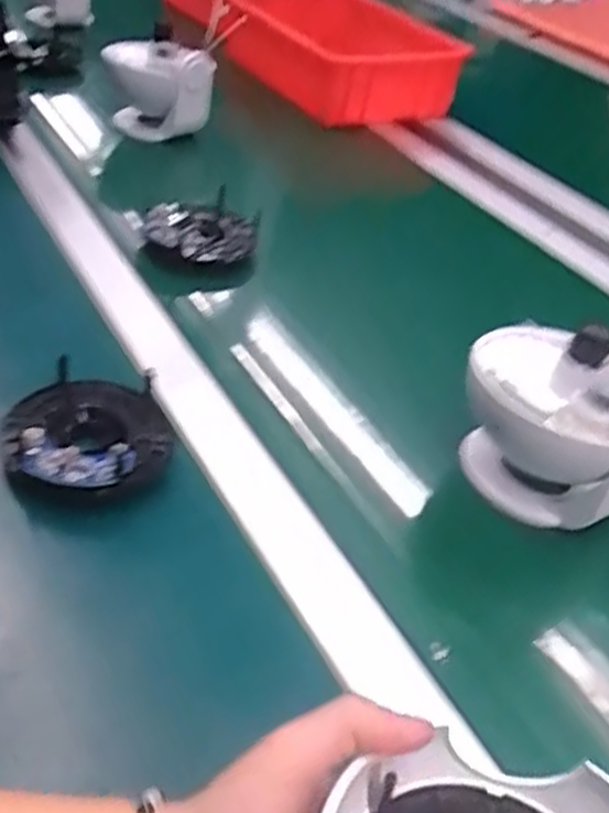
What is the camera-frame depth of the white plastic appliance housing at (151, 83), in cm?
92.0
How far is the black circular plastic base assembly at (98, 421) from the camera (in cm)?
51.3
